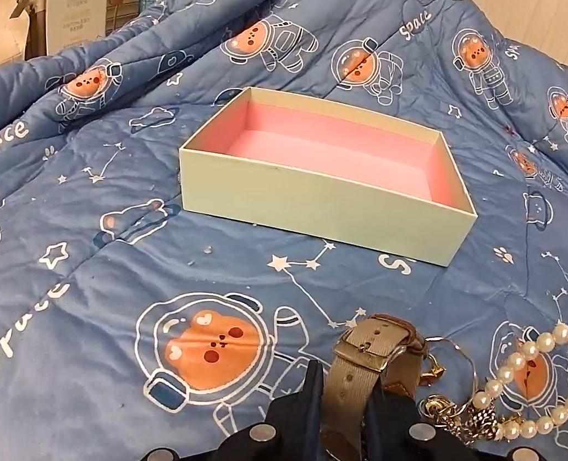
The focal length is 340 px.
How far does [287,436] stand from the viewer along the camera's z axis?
2.95 inches

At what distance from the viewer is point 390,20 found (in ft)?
1.253

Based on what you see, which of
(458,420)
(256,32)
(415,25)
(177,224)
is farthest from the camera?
(415,25)

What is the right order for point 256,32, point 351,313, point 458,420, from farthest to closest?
point 256,32, point 351,313, point 458,420

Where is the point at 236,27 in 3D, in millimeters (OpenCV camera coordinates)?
(-78, -287, 413)

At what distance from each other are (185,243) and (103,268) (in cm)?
5.5

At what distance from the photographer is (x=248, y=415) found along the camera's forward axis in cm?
13.1

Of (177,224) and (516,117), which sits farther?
(516,117)

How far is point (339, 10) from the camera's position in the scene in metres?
0.363

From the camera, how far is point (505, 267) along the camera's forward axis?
238 millimetres

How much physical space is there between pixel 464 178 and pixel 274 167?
0.253 m

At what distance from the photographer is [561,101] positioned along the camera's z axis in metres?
0.401

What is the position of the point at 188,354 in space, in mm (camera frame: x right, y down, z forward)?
(-48, 57, 150)

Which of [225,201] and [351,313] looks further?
[225,201]

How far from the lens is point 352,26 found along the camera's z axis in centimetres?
37.9

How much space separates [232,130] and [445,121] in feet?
1.008

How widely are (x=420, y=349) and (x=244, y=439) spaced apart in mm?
72

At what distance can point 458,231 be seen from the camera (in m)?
0.202

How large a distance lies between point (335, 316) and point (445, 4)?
49.2 centimetres

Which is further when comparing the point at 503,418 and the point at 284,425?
the point at 503,418

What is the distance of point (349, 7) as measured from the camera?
14.39 inches

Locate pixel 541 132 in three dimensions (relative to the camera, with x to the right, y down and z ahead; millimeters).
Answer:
(408, -183, 420)

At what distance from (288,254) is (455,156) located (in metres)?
0.299
